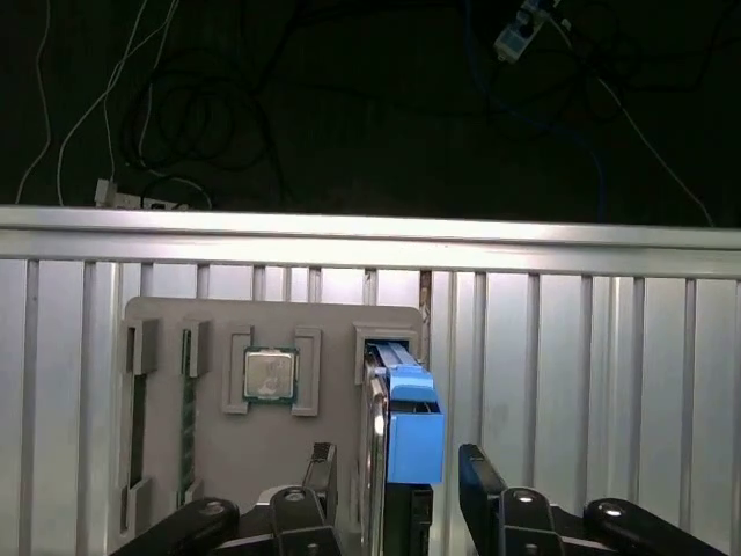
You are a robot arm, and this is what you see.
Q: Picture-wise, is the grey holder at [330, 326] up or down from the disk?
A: up
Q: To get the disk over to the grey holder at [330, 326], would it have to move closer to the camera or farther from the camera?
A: farther
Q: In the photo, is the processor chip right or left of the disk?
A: left
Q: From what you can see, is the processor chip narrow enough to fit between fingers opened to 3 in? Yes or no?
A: yes
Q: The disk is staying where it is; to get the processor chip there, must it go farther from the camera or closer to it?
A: closer
